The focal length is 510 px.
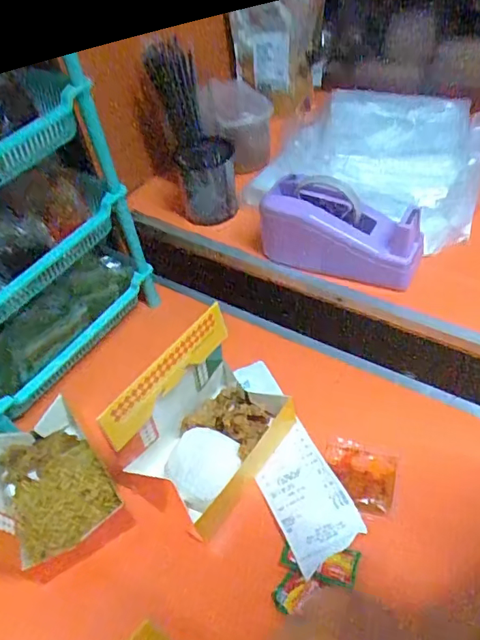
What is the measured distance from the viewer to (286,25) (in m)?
0.899

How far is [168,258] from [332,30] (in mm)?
472

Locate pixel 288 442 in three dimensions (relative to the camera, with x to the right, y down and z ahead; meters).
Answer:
(0.058, 0.146, 0.605)

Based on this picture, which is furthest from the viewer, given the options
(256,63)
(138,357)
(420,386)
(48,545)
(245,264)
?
(256,63)

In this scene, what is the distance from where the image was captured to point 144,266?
0.744 metres

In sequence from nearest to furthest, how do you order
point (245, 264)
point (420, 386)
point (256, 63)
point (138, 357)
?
point (420, 386), point (245, 264), point (138, 357), point (256, 63)

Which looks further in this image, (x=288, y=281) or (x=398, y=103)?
(x=398, y=103)

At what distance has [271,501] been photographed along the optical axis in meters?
0.555

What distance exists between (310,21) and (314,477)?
28.42 inches

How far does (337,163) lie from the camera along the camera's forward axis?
2.133 feet

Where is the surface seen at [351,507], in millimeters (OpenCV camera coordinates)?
(115, 194, 525)

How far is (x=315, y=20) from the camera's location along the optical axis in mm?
821

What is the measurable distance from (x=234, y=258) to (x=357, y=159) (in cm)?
21.5

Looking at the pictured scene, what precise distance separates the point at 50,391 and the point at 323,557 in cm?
40.7

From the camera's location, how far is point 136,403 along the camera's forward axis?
0.499 metres

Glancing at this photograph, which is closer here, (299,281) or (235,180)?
(299,281)

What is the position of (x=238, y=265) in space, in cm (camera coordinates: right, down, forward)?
(-0.2, -7.5, 69.5)

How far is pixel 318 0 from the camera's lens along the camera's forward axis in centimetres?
79.2

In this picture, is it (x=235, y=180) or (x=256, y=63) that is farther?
(x=256, y=63)

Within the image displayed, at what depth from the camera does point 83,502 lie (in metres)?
0.547

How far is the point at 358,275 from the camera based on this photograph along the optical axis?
629mm

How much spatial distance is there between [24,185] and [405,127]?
0.533 meters

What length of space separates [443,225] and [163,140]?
1.382ft
